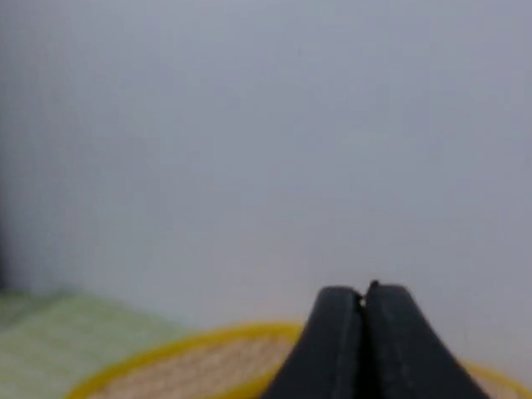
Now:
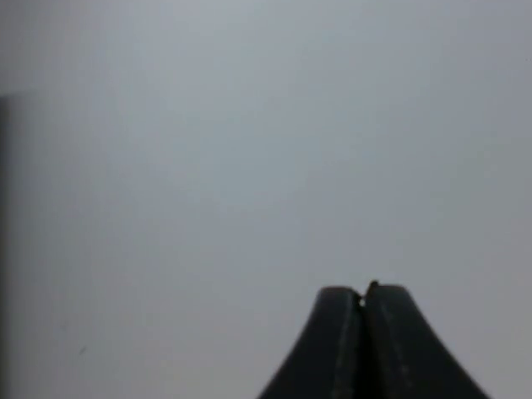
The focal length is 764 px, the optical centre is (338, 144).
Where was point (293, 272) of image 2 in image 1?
[271, 28]
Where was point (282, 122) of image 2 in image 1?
out of view
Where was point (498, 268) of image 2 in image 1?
[491, 29]
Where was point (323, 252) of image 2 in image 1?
[302, 7]
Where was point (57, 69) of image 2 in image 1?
out of view
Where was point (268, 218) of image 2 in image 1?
out of view
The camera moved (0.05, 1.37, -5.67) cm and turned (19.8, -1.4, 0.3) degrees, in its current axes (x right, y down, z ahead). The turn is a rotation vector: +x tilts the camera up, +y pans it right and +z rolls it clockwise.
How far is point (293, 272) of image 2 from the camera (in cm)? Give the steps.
In image 1: (271, 28)
Lens distortion: small
Corrected for the turn = (271, 28) rotated by (-19.8, 1.4, -0.3) degrees = (290, 295)
Shift in y = 295 - 272 = 23 px
Pixels from centre = 295 - 144 = 151 px
Depth = (focal length * move down - pixels from centre * move ahead) / shift = (764 * 1.37 - 151 * (-5.67)) / 23 = (1046.68 - (-856.17)) / 23 = 1902.85 / 23 = 82.7 cm
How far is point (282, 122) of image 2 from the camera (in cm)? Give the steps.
In image 1: out of view, so can't triangulate
Depth by eye ~ 82.2 cm
